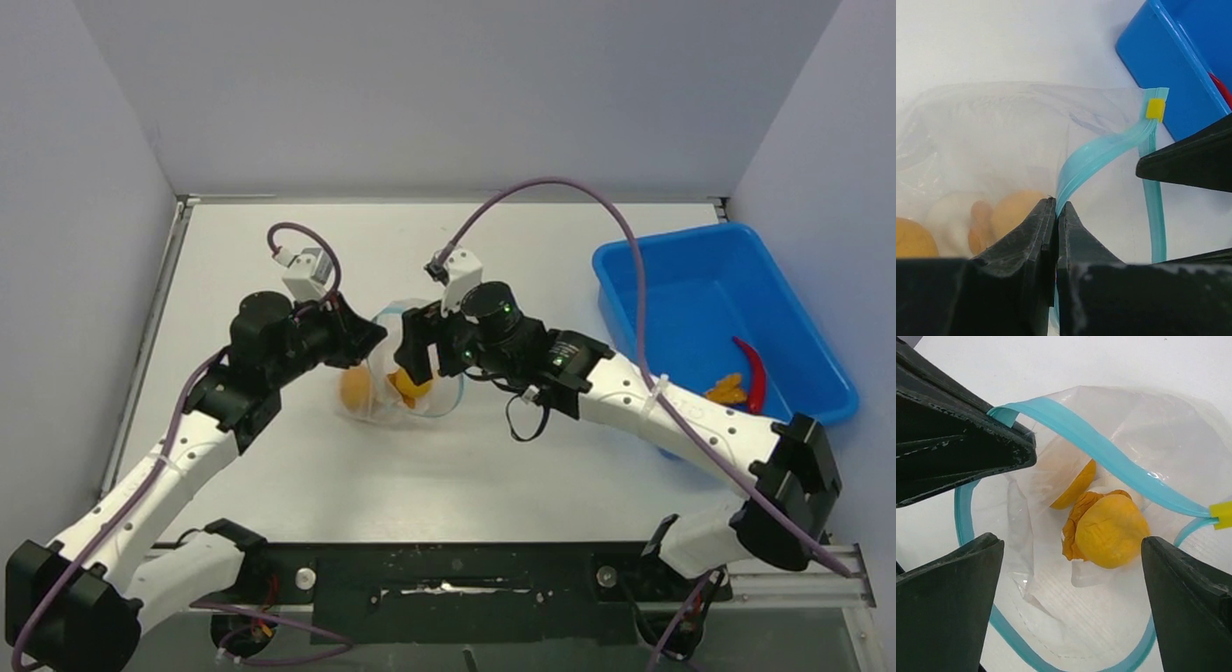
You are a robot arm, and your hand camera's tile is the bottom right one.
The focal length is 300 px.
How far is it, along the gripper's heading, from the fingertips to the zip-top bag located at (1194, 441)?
Roughly 20.1 cm ahead of the tips.
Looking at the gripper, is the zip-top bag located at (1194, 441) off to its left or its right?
Confirmed: right.
